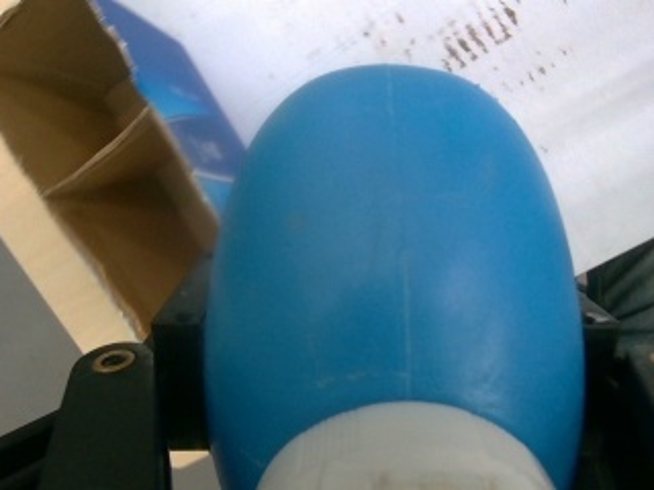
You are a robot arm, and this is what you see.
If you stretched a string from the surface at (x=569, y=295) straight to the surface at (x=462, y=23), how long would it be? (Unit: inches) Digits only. 15.1
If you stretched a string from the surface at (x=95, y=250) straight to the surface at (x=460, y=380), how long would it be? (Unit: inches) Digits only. 11.8
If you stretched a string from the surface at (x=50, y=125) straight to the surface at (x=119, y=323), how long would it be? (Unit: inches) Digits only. 9.7
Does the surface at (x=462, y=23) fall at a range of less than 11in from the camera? No
